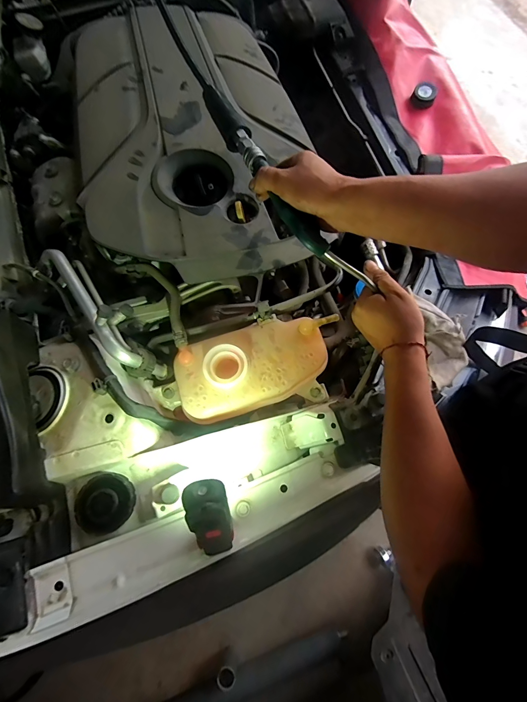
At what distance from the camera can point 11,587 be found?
0.357 m

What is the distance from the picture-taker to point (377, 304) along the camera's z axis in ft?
1.249

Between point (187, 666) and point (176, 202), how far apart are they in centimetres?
149.3

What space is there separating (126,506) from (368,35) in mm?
1075

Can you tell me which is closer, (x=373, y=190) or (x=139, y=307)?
(x=373, y=190)

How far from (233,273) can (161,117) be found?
1.044ft

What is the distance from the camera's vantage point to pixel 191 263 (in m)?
0.456

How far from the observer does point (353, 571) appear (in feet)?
4.200

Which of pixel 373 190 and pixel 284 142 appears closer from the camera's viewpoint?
pixel 373 190

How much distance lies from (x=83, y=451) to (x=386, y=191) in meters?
0.456

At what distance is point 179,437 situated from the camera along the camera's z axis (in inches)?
18.93

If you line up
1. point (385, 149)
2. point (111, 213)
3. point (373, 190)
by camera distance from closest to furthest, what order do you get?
point (373, 190) → point (111, 213) → point (385, 149)

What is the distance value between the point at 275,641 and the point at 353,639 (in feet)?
0.937

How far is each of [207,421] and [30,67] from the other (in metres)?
0.886

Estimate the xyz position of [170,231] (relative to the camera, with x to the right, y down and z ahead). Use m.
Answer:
(-0.140, -0.183, 0.467)

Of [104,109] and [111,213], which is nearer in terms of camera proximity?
[111,213]

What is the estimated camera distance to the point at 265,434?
18.42 inches

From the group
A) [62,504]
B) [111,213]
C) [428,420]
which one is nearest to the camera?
[428,420]

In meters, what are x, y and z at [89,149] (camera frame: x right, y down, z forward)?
(-0.289, -0.335, 0.508)

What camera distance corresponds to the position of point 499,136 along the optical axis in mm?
1711

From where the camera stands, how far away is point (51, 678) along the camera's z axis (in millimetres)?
1120

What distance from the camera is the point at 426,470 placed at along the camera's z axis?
0.318 metres

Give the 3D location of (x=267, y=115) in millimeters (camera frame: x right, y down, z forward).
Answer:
(7, -432, 553)
